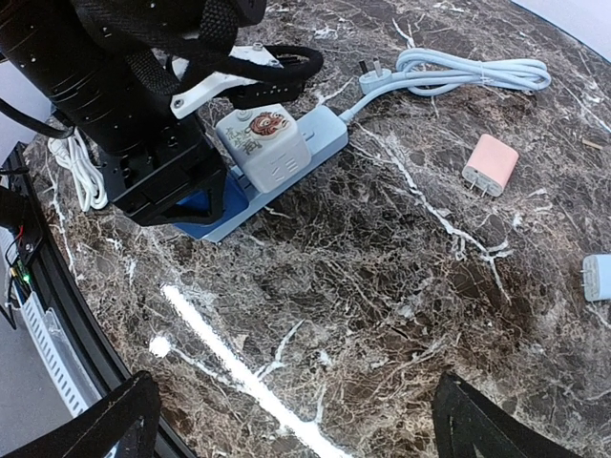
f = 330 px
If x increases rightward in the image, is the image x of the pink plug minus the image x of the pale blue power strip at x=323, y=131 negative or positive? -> Positive.
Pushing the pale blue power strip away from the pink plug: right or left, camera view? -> Left.
